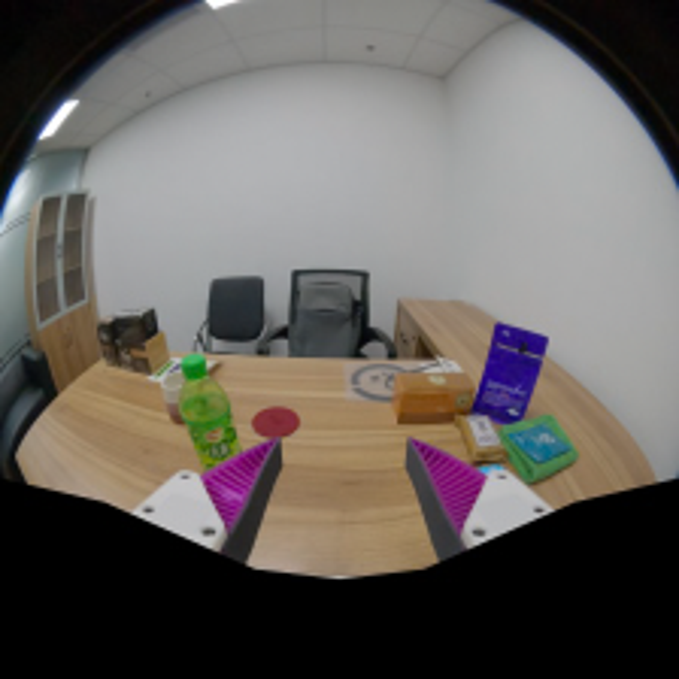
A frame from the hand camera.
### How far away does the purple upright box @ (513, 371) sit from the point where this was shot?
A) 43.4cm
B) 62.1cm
A)

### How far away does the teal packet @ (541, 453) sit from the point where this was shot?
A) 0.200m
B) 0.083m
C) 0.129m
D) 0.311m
D)

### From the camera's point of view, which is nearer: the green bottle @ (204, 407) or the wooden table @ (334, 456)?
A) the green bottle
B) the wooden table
A)

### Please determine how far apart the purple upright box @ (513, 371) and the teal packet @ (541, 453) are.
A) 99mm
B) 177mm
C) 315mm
B)

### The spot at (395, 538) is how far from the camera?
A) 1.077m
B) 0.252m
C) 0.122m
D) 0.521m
B)

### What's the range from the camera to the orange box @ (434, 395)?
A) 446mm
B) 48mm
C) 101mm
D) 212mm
A)

